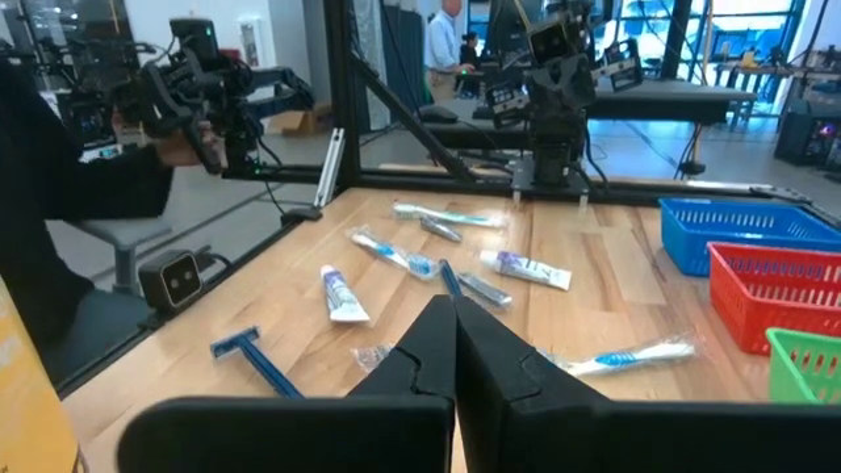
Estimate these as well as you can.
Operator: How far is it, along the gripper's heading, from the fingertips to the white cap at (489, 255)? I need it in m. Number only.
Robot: 0.391
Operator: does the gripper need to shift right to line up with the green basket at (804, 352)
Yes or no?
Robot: Yes.
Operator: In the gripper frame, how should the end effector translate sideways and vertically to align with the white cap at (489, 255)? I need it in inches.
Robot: right: 3.1, down: 5.8
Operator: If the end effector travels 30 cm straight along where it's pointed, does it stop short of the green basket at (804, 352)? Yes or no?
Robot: No.
